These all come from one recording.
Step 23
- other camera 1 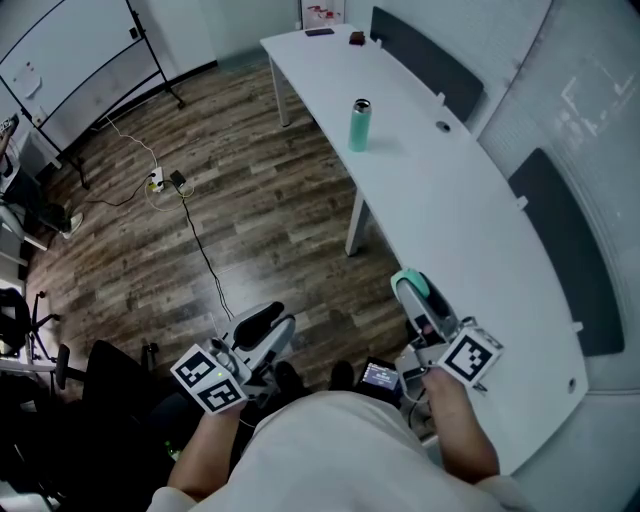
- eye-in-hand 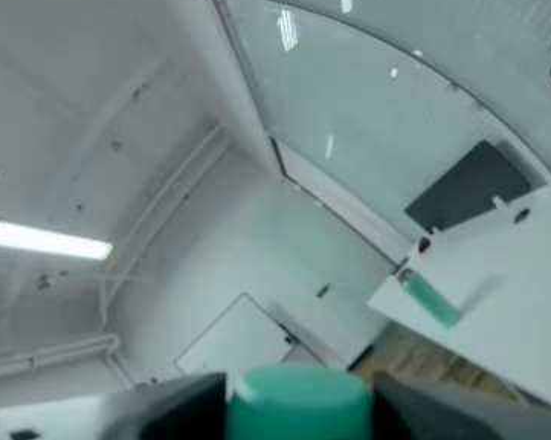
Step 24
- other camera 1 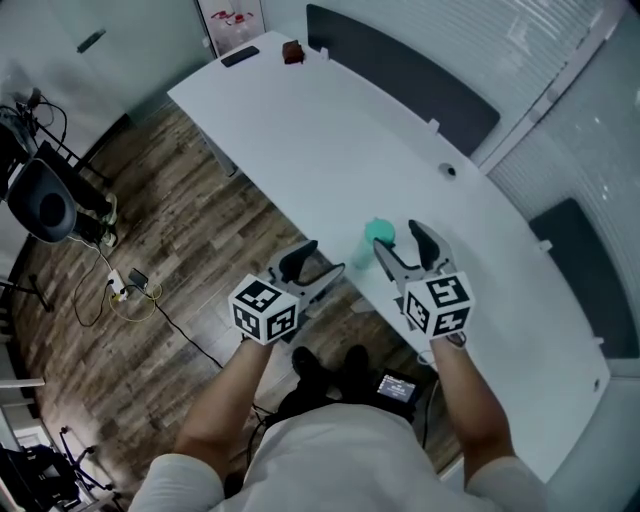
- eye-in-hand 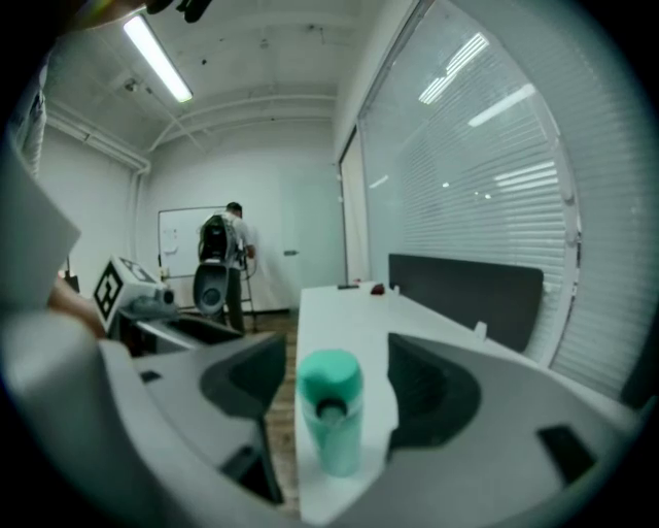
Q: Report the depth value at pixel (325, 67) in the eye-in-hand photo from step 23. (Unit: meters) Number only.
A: 0.99
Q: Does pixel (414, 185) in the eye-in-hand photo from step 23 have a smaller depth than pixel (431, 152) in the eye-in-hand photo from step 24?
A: no
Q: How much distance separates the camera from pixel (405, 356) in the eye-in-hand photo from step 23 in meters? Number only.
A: 1.81
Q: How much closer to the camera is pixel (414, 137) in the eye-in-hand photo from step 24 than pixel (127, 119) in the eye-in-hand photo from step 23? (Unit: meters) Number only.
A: 1.73
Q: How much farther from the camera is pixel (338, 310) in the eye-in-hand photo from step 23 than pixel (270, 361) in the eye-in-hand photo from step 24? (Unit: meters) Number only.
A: 2.49
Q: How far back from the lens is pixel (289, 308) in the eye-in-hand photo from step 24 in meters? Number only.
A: 2.34
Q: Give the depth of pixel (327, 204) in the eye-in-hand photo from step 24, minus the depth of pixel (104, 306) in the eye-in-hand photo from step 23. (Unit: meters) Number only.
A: -0.77
